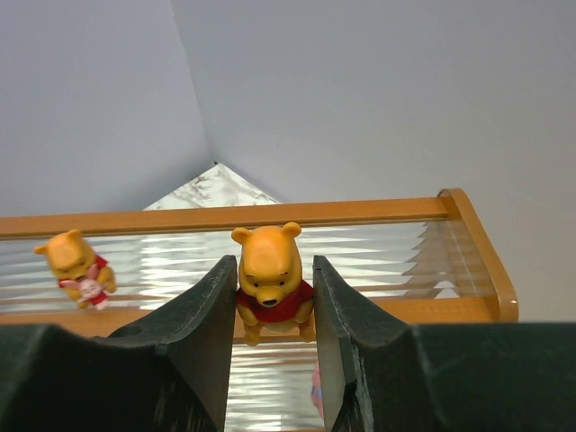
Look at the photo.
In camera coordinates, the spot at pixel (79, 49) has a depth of 19.9 inches.
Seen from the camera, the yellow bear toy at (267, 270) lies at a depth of 4.6 inches.
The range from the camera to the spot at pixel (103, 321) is 8.1 inches.
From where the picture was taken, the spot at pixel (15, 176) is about 20.6 inches away.
